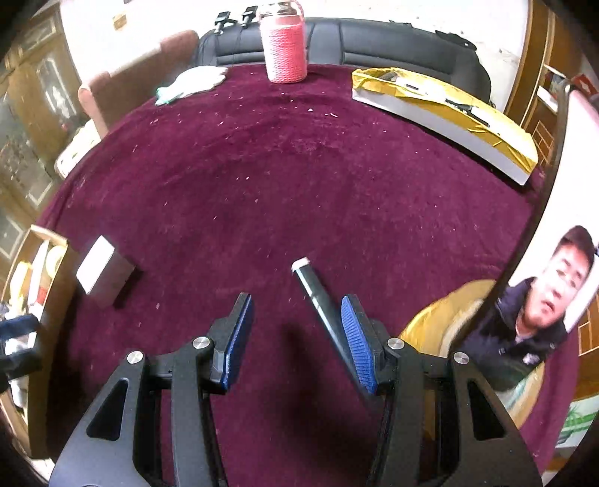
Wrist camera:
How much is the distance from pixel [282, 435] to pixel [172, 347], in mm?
about 100 millimeters
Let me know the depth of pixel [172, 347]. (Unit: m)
about 0.141 meters
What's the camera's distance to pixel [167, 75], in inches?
about 42.0 inches
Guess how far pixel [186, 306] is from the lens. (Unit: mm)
about 158 millimeters
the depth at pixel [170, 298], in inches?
about 6.4 inches
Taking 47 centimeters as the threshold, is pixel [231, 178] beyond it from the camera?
no
